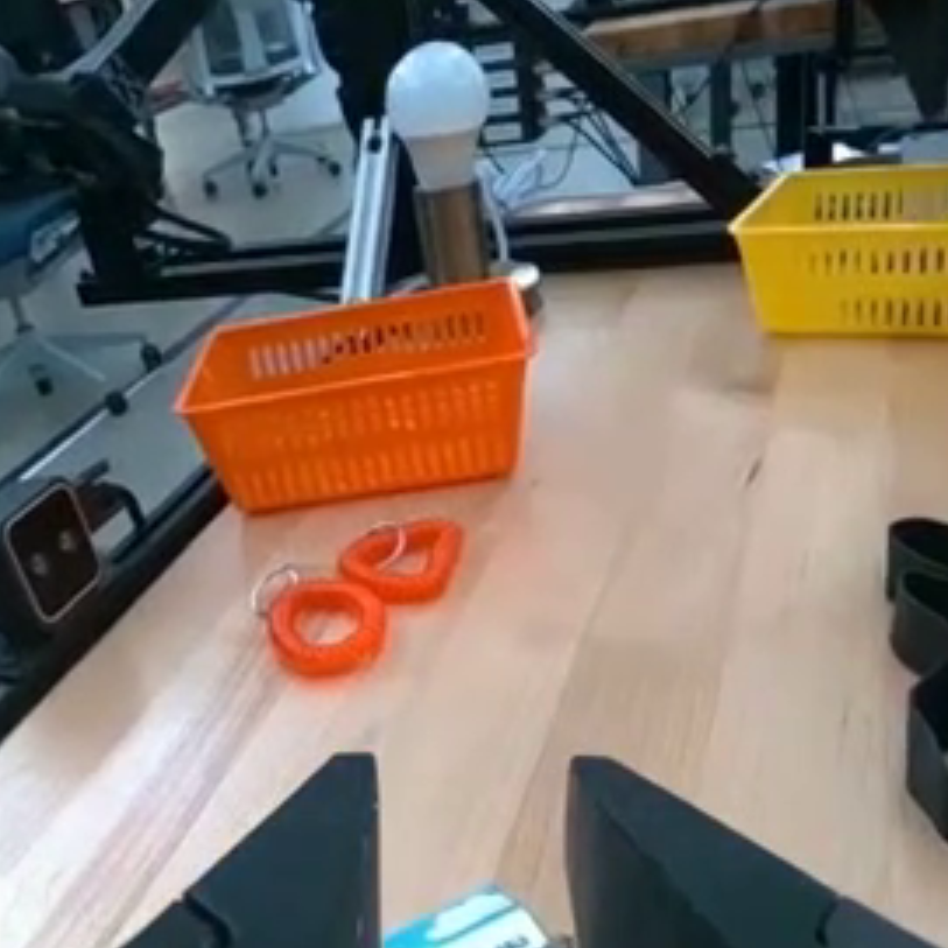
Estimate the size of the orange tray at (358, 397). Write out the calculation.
True span ≈ 13.7 cm
Edges: (189, 426), (521, 374)
Span in pixels = √((521 - 189)² + (426 - 374)²) = 336 px
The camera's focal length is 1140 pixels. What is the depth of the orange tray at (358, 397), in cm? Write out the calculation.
Depth = focal length · true span / span in pixels = 1140 · 13.7 / 336 = 46.5 cm
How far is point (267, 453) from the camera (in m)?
0.481
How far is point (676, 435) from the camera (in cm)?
49.9
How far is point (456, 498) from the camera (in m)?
0.484
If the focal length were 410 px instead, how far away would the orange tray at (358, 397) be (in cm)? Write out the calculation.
Depth = focal length · true span / span in pixels = 410 · 13.7 / 336 = 16.7 cm
